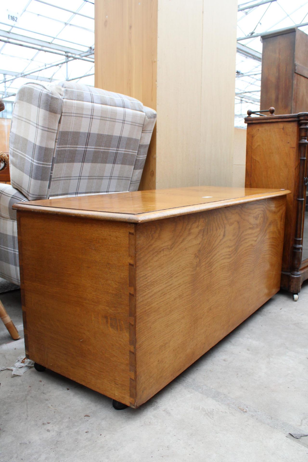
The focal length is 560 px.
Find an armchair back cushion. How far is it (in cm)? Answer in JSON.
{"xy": [77, 141], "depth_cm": 260.0}
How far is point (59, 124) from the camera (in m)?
2.499
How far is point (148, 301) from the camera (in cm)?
196.2
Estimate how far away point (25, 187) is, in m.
2.551
